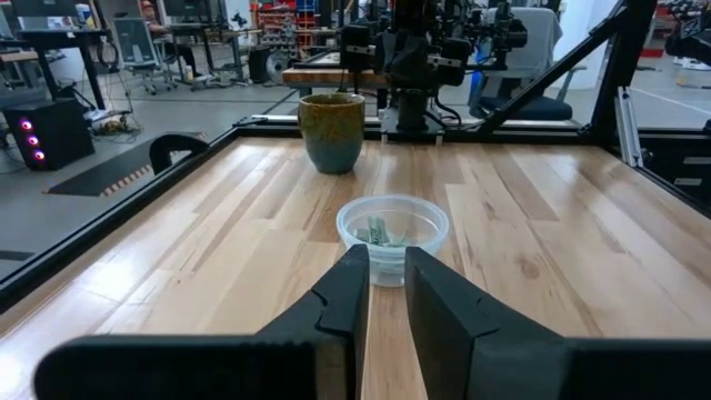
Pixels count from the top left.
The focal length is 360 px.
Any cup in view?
yep

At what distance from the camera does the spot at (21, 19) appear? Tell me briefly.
Estimated at 3.19 m.

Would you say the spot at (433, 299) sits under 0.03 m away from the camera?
nope

